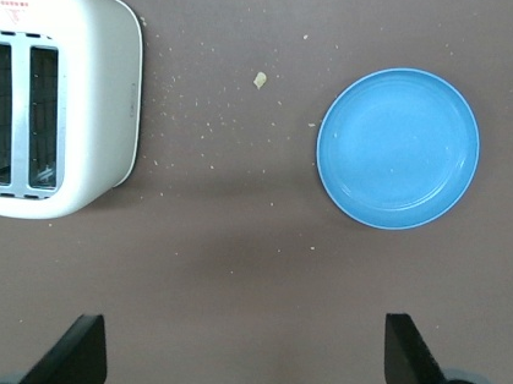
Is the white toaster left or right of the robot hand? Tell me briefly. Pretty sure it's left.
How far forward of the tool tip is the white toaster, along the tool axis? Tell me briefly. 29.2 centimetres more.
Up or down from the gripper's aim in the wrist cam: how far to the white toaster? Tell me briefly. Moving 7.2 centimetres up aligns it.
